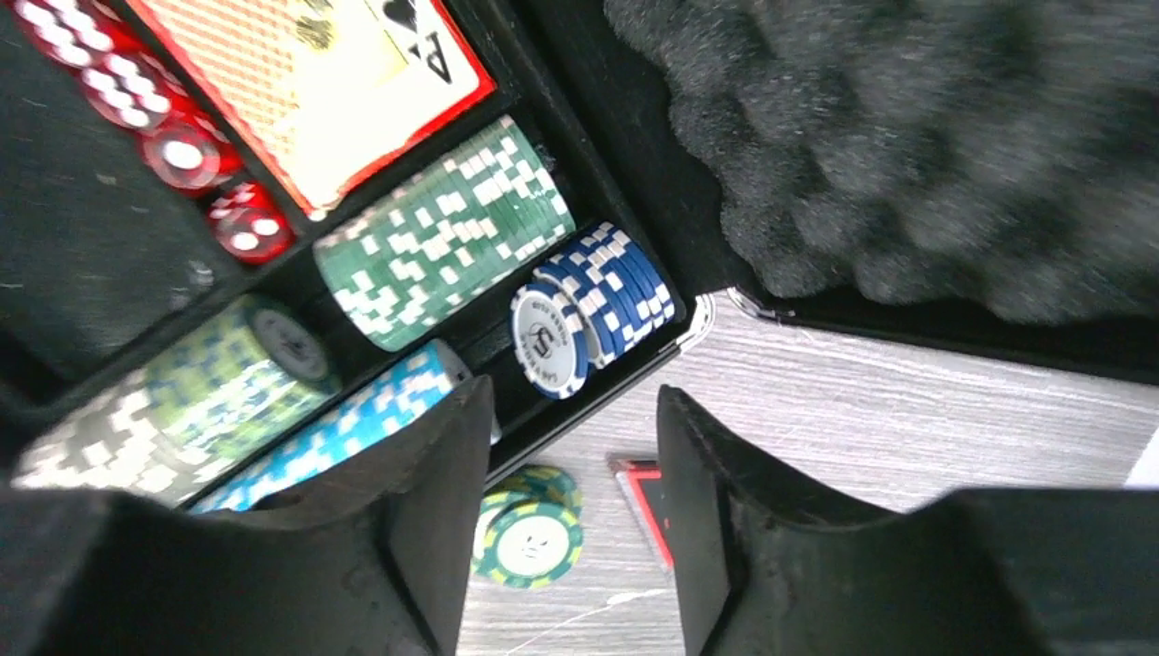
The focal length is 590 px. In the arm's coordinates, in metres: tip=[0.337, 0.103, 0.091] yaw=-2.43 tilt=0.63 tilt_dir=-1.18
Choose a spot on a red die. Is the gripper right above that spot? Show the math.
Red die: pixel (78, 33)
Where the gripper would land: (539, 338)
Offset right in the picture ≈ -0.114 m
Offset up in the picture ≈ 0.087 m
Picture right, in the arm's axes = (cos(yaw), sin(yaw)) = (cos(-2.43), sin(-2.43)) = (-0.757, -0.653)
Picture up, in the arm's axes = (-sin(yaw), cos(yaw)) = (0.653, -0.757)
Move = offset right × picture right + offset up × picture up = -0.114 × (-0.757, -0.653) + 0.087 × (0.653, -0.757) = (0.143, 0.009) m
Target = tip + move = (0.337, 0.103) + (0.143, 0.009) = (0.480, 0.112) m
Length of the move = √(0.143² + 0.009²) = 0.143 m
Lined up (within 0.02 m)? 0.143 ≥ 0.02, so no
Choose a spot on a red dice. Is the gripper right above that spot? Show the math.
Red dice: pixel (248, 222)
Where the gripper would land: (539, 338)
Offset right in the picture ≈ -0.084 m
Offset up in the picture ≈ 0.041 m
Picture right, in the arm's axes = (cos(yaw), sin(yaw)) = (cos(-2.43), sin(-2.43)) = (-0.757, -0.653)
Picture up, in the arm's axes = (-sin(yaw), cos(yaw)) = (0.653, -0.757)
Move = offset right × picture right + offset up × picture up = -0.084 × (-0.757, -0.653) + 0.041 × (0.653, -0.757) = (0.090, 0.024) m
Target = tip + move = (0.337, 0.103) + (0.090, 0.024) = (0.427, 0.127) m
Length of the move = √(0.090² + 0.024²) = 0.093 m
Lined up (within 0.02 m)? 0.093 ≥ 0.02, so no
